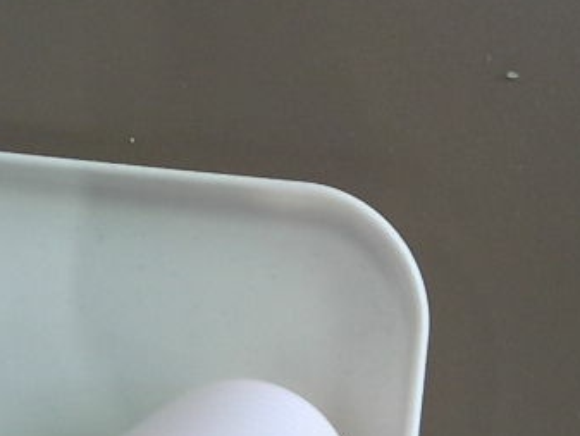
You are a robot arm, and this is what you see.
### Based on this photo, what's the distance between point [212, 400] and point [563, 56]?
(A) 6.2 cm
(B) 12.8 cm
(B) 12.8 cm

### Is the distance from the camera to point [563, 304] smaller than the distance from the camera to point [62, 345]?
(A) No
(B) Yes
(B) Yes

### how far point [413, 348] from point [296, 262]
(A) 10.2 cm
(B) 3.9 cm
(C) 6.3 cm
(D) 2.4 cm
(B) 3.9 cm

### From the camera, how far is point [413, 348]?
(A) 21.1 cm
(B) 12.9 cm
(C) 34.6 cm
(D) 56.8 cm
(A) 21.1 cm

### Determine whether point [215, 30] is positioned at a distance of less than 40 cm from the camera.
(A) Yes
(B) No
(A) Yes

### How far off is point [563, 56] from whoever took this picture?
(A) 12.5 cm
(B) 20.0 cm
(B) 20.0 cm

